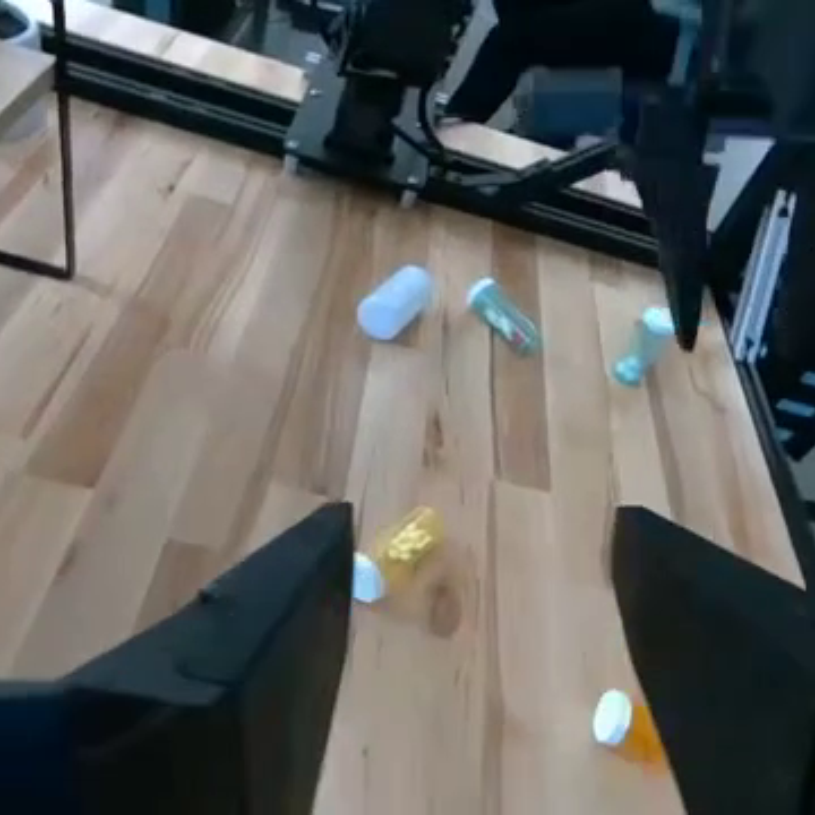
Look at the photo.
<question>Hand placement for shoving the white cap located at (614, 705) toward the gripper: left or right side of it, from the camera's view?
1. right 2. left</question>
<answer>1</answer>
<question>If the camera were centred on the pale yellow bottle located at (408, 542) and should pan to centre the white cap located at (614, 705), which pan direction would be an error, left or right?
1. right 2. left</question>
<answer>2</answer>
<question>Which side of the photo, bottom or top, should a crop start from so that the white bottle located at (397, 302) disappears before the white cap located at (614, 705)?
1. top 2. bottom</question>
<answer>1</answer>
